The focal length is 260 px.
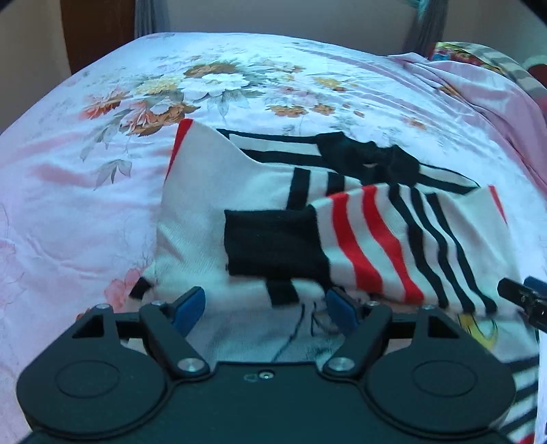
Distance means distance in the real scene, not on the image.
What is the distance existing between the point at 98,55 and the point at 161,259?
2358 millimetres

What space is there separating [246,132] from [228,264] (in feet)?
0.676

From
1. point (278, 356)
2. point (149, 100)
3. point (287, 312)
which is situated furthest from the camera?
point (149, 100)

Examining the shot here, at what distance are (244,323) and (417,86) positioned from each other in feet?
2.752

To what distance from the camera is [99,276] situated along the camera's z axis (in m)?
0.186

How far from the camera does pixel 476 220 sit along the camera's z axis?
0.815 ft

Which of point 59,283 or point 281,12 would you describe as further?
point 281,12

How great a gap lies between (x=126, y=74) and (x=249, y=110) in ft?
1.387

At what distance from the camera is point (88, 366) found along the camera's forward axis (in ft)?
0.164

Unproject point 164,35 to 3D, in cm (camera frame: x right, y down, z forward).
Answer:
(-45.2, -87.0, 81.1)

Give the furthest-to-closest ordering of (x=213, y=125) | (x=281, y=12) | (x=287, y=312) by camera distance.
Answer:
(x=281, y=12) > (x=213, y=125) > (x=287, y=312)

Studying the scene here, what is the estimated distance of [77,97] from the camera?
1.350 ft

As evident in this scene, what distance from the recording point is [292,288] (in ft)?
0.563

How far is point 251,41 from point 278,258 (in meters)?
0.895

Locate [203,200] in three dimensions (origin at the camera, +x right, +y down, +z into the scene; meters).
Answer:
(-0.055, -0.027, 0.216)

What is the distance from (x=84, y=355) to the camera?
0.174 ft

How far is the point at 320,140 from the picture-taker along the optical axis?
307 mm

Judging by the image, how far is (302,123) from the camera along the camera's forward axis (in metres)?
0.343

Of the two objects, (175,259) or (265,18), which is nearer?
(175,259)

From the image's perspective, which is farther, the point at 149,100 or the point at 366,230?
the point at 149,100

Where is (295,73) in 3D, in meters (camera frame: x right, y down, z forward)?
(0.065, -0.357, 0.495)

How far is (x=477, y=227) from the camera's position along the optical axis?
0.780 ft

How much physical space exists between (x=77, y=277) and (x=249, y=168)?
202 mm
